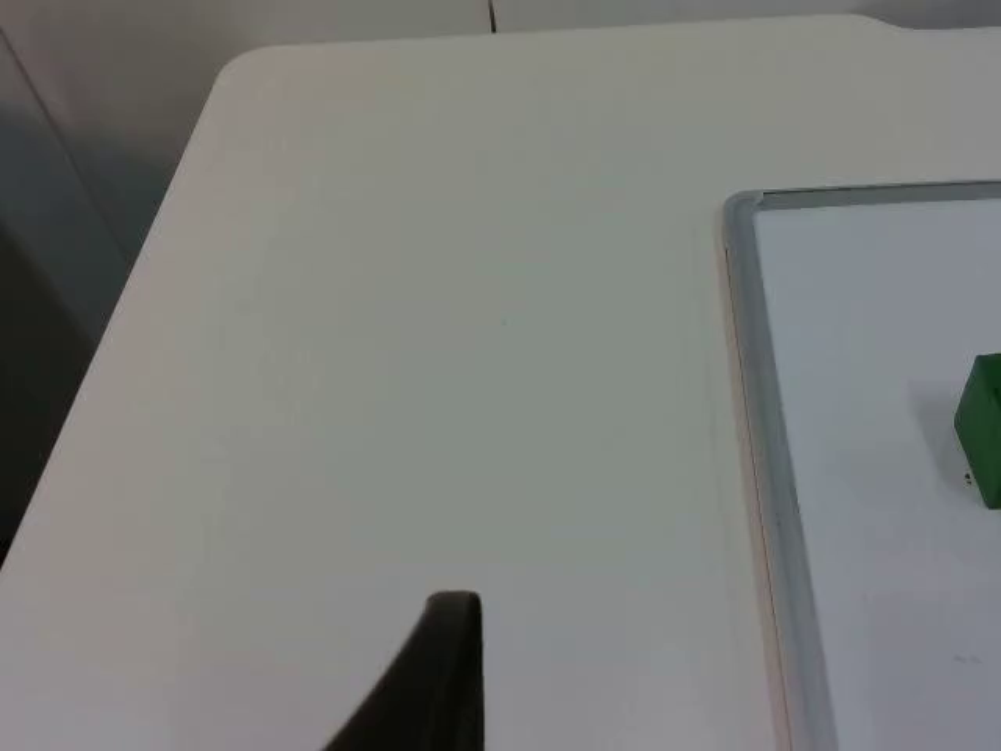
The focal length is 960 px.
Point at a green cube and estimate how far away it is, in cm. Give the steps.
Position in the image: (978, 415)
Endpoints: (977, 357), (977, 482)
Span in pixels = 482 - 357 = 125 px
Real span ≈ 5.7 cm
Distance from the camera = focal length * real span / span in pixels = 960 * 5.7 / 125 = 43.8 cm
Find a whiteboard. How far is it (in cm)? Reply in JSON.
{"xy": [867, 298], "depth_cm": 51.5}
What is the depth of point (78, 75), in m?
0.763
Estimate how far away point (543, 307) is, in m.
0.534
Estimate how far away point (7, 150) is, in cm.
82.3
